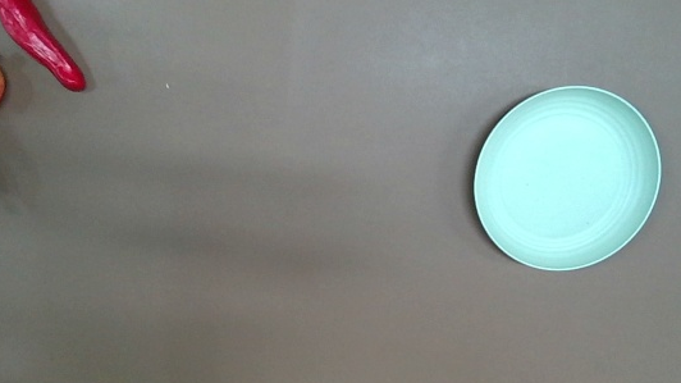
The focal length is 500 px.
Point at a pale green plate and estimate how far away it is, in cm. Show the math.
Pixel: (567, 171)
Edge pixels: (475, 178), (659, 178)
Size in the image = 659 - 475 = 184 px
Real size ≈ 22.6 cm
Depth = focal length * real size / size in the image = 500 * 22.6 / 184 = 61.4 cm
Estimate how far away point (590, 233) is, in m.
0.637
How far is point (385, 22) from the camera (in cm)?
57.7
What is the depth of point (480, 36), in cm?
57.9
